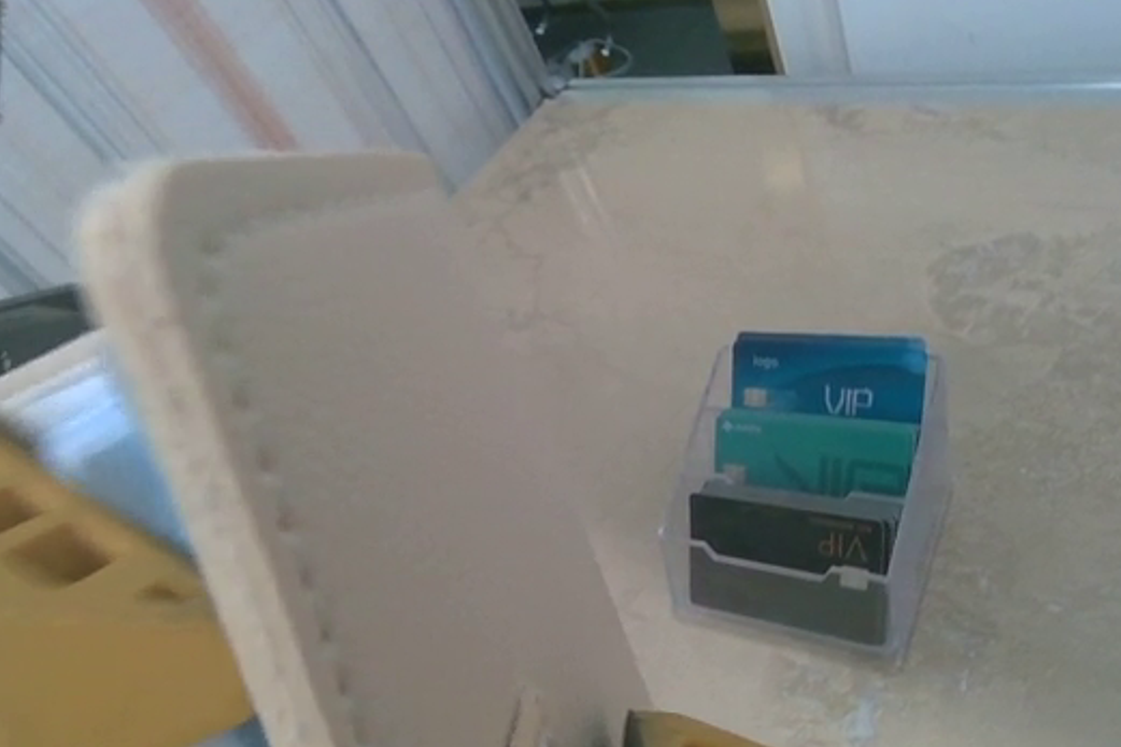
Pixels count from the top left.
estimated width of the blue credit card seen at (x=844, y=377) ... 1.4 inches
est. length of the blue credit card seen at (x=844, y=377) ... 3.3 inches
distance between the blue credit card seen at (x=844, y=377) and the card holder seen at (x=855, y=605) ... 3.9 inches
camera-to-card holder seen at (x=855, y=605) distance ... 13.5 inches
